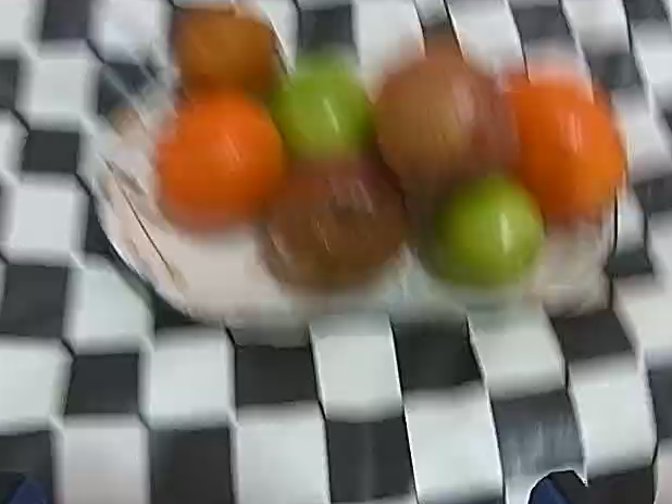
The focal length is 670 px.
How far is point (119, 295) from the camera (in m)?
0.326
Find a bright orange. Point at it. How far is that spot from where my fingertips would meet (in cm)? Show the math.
Where the fingertips would meet: at (290, 463), depth ≈ 13.1 cm
Bright orange: at (221, 152), depth ≈ 31.6 cm
Forward = object depth - fingertip depth = 31.6 - 13.1 = 18.5 cm
Right of the fingertips ≈ -3.4 cm
Down from the fingertips ≈ -10.2 cm
Distance = √(forward² + right² + down²) = √(18.5² + (-3.4)² + (-10.2)²) = 21.4 cm
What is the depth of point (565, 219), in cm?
31.3
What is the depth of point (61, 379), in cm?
30.2
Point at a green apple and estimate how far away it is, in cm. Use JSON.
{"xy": [493, 226], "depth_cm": 30.2}
